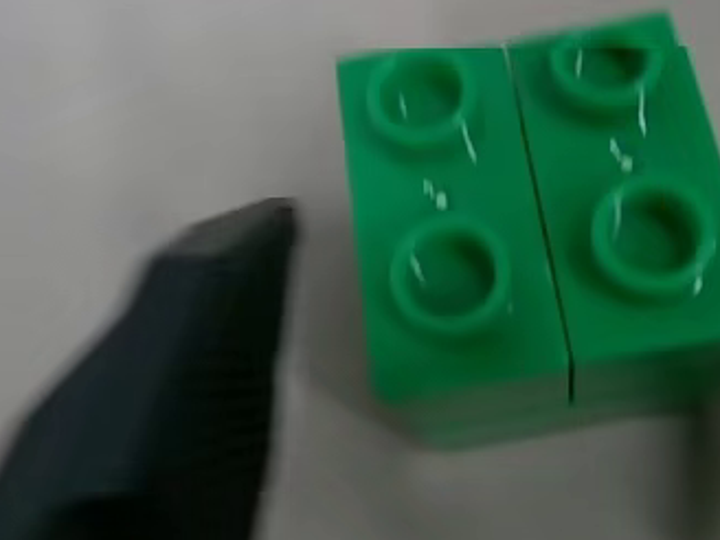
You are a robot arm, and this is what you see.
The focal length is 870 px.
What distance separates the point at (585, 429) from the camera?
Roughly 9.5cm
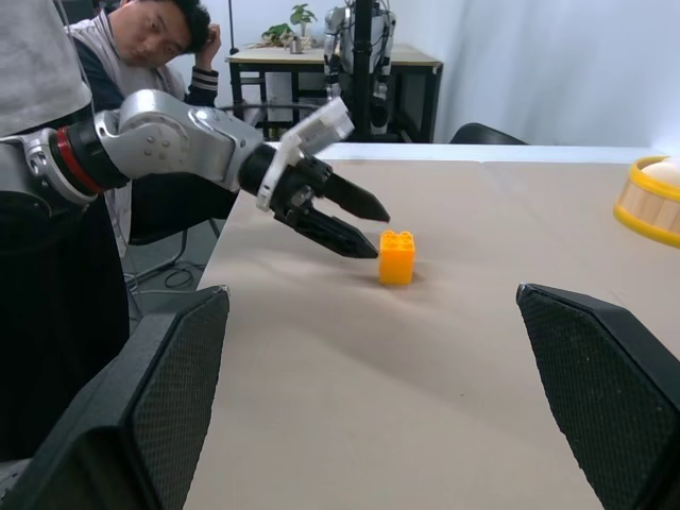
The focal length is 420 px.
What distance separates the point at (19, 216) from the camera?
Roughly 32.1cm
